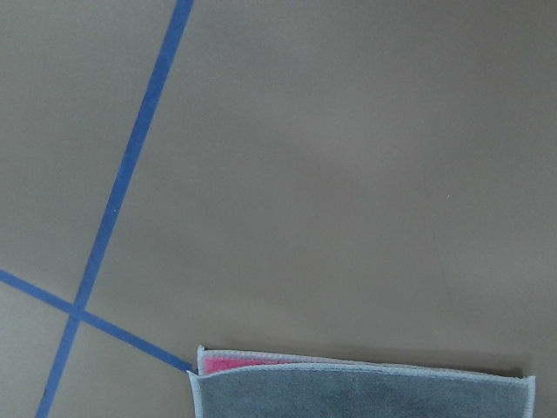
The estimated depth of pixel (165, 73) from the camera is 0.260m.
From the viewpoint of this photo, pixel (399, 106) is 0.247m away.
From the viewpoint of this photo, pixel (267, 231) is 0.280m away.
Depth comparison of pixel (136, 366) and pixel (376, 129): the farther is pixel (136, 366).
